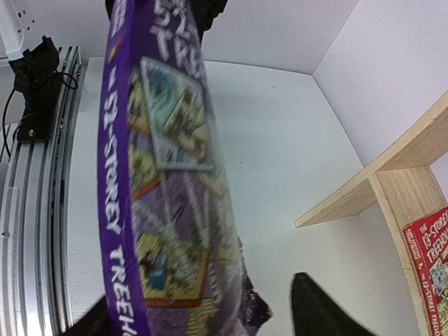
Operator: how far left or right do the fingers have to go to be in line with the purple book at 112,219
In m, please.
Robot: Left 0.027 meters
